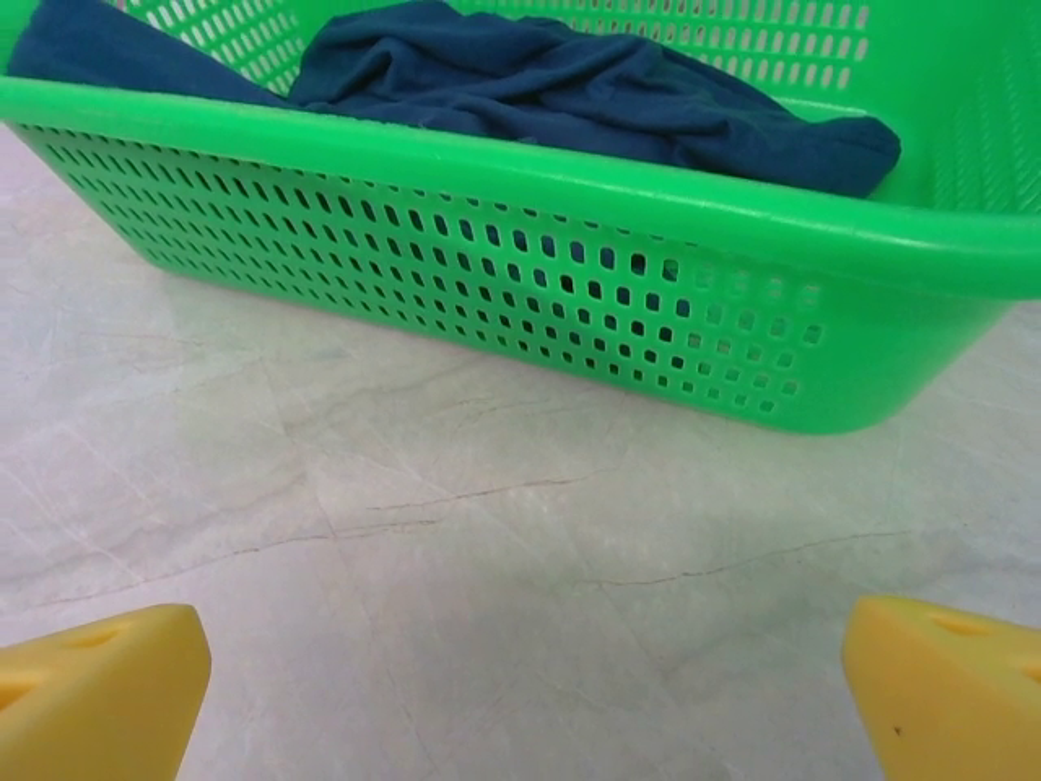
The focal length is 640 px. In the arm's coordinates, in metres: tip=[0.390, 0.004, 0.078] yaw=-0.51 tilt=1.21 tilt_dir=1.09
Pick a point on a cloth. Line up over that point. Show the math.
Cloth: pixel (420, 64)
Where the gripper would land: (543, 754)
Offset right in the image ≈ -0.047 m
Offset up in the image ≈ 0.279 m
Image right, in the arm's axes = (cos(yaw), sin(yaw)) = (cos(-0.51), sin(-0.51)) = (0.873, -0.488)
Image up, in the arm's axes = (-sin(yaw), cos(yaw)) = (0.488, 0.873)
Move = offset right * image right + offset up * image up = -0.047 * (0.873, -0.488) + 0.279 * (0.488, 0.873) = (0.095, 0.267) m
New position = tip + move = (0.390, 0.004) + (0.095, 0.267) = (0.485, 0.271) m
Length of the move = sqrt(0.095^2 + 0.267^2) = 0.283 m
Already lined up (within 0.02 m)? 0.283 >= 0.02, so no
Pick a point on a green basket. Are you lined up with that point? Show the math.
Green basket: pixel (778, 308)
Where the gripper would land: (543, 754)
Offset right in the image ≈ 0.059 m
Offset up in the image ≈ 0.075 m
Image right, in the arm's axes = (cos(yaw), sin(yaw)) = (cos(-0.51), sin(-0.51)) = (0.873, -0.488)
Image up, in the arm's axes = (-sin(yaw), cos(yaw)) = (0.488, 0.873)
Move = offset right * image right + offset up * image up = 0.059 * (0.873, -0.488) + 0.075 * (0.488, 0.873) = (0.088, 0.037) m
New position = tip + move = (0.390, 0.004) + (0.088, 0.037) = (0.478, 0.041) m
Length of the move = sqrt(0.088^2 + 0.037^2) = 0.095 m
Lined up (within 0.02 m)? 0.095 >= 0.02, so no
